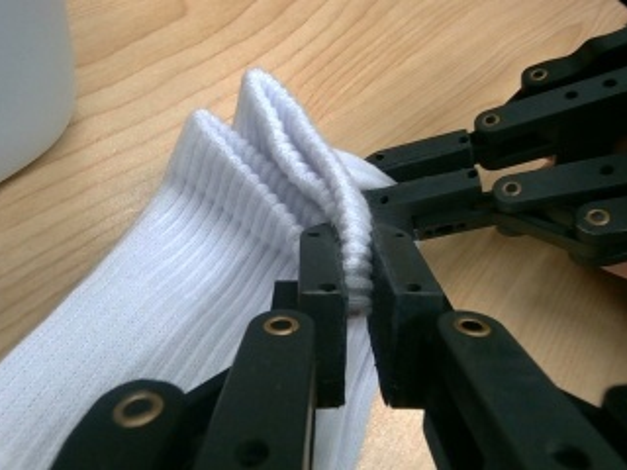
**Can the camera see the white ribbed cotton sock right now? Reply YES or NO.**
YES

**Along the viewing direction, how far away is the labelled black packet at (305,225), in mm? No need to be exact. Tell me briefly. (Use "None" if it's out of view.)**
None

